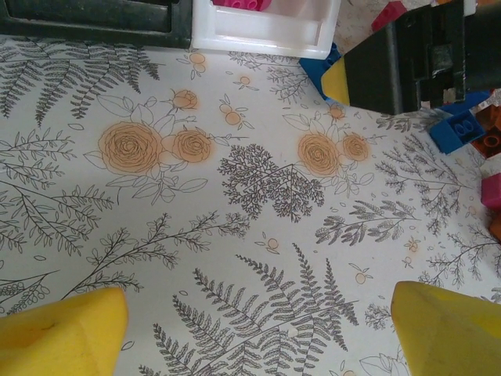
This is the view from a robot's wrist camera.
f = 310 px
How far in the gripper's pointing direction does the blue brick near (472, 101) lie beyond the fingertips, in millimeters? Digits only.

267

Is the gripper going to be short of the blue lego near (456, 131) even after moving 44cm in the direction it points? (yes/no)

no

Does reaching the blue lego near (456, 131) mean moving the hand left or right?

right

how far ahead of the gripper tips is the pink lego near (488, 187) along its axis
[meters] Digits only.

0.21

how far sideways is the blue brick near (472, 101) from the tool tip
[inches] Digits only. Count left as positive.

-9

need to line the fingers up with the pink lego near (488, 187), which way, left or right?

right

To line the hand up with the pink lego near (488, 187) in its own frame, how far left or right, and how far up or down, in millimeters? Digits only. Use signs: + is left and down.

[-238, 62]

